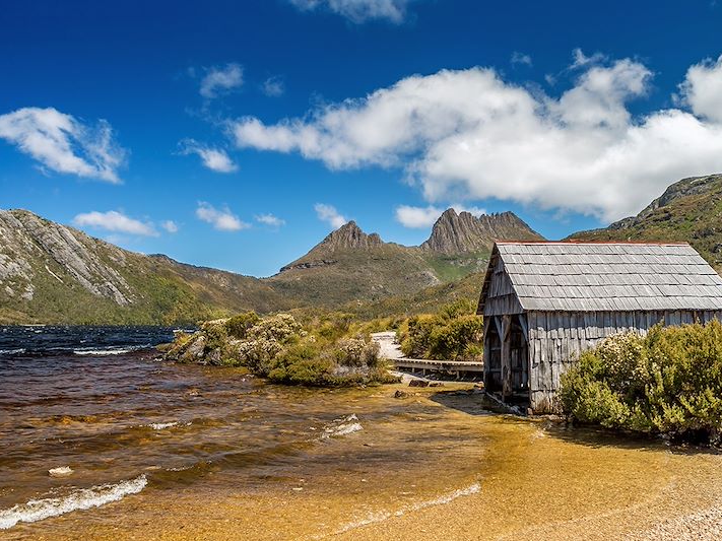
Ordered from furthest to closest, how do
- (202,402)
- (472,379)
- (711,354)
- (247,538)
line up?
1. (472,379)
2. (202,402)
3. (711,354)
4. (247,538)

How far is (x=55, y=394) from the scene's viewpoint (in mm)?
24931

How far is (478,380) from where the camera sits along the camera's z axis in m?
26.6

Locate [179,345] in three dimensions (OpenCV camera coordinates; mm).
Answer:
(-15969, 6628, 45718)

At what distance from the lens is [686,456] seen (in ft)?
36.1

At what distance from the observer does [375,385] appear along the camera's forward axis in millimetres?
26815

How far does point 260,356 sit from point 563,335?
22400 millimetres

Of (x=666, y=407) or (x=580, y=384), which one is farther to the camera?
(x=580, y=384)

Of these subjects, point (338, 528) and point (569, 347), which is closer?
point (338, 528)

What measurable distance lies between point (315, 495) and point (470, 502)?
2884 mm

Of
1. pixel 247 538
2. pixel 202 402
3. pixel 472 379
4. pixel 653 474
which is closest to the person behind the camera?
pixel 247 538

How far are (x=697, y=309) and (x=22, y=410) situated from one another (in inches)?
985

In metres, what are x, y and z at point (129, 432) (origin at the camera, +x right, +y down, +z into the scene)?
(-7.14, 5.02, 16.09)

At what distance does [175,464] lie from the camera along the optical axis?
1236 cm

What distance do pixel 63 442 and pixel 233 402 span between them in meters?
7.94

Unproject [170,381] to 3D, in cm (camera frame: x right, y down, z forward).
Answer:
(-1109, 645, 3024)

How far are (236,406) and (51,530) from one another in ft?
42.6

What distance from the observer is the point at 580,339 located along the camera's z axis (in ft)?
53.8

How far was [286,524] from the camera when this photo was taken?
8.22m

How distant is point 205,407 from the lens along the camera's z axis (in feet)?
68.6

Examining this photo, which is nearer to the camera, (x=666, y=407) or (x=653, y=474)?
(x=653, y=474)

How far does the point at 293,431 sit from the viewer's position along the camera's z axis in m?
16.0

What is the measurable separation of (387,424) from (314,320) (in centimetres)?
3855
